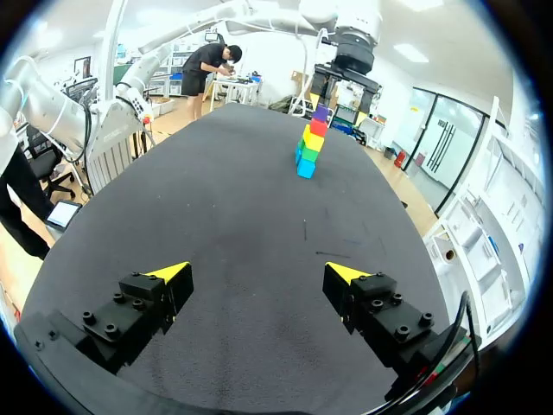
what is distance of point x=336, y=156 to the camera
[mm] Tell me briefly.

The camera sees point x=336, y=156 at a depth of 541 millimeters.

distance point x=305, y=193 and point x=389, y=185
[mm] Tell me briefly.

The actual distance between point x=305, y=193 and point x=389, y=185 is close to 356 millimeters.

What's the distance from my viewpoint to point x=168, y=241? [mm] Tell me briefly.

The camera is separated from point x=168, y=241 by 197 millimeters.

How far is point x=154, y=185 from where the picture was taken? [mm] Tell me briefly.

In this image, the depth of point x=154, y=185 is roughly 263 millimeters.

